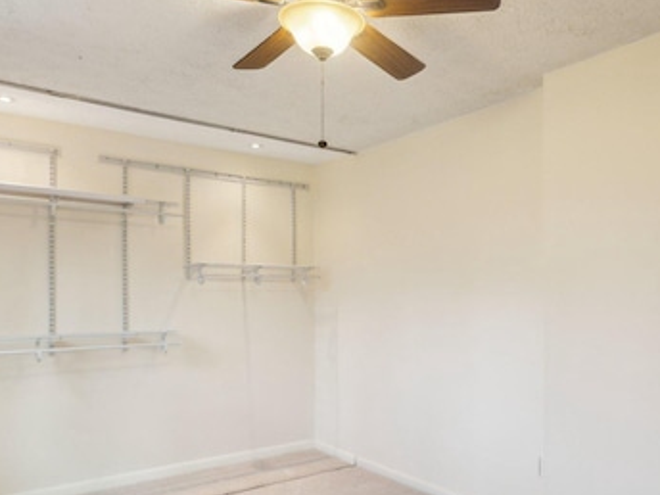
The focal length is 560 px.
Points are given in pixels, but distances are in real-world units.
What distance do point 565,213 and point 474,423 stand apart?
4.60ft

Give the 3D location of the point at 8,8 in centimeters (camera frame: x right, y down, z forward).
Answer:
(-119, -89, 244)

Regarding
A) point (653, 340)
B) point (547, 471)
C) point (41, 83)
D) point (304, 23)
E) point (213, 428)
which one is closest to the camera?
point (304, 23)

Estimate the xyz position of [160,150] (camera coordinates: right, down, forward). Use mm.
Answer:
(-1142, -650, 4227)

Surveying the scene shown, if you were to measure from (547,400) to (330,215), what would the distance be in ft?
8.28

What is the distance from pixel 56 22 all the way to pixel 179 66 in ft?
1.75

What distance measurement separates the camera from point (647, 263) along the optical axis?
7.21 ft

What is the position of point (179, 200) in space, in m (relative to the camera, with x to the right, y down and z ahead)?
(-1.03, -0.31, 4.25)

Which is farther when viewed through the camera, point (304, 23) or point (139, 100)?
point (139, 100)

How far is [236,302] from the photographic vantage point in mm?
4432

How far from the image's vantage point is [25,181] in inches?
148

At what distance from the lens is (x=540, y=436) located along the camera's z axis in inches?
111

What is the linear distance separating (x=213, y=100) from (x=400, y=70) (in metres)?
1.50

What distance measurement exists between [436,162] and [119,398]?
2618 mm

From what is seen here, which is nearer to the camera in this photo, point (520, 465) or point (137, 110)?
point (520, 465)

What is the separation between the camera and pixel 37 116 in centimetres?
380

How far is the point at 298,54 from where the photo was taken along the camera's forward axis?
271 centimetres

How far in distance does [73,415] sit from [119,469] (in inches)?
18.8

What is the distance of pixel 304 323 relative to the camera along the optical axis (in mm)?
4714

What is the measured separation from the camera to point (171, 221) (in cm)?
422

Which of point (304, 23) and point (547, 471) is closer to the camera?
point (304, 23)

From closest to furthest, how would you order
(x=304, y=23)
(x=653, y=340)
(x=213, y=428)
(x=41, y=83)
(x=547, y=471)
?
1. (x=304, y=23)
2. (x=653, y=340)
3. (x=547, y=471)
4. (x=41, y=83)
5. (x=213, y=428)

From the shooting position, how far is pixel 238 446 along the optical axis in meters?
4.32
